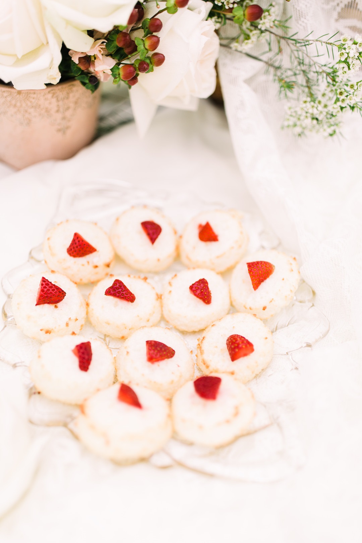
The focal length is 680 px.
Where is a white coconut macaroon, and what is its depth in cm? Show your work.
Position in the image: (124, 423)
Edges: (72, 426), (171, 422)
Apparent size = √((171 − 72)² + (426 − 422)²) = 99 px
Actual size ≈ 5.4 cm
Depth = focal length × actual size ÷ apparent size = 680 × 5.4 ÷ 99 = 37.1 cm
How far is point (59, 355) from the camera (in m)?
0.401
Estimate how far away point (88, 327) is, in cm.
45.7
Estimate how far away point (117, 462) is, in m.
0.381
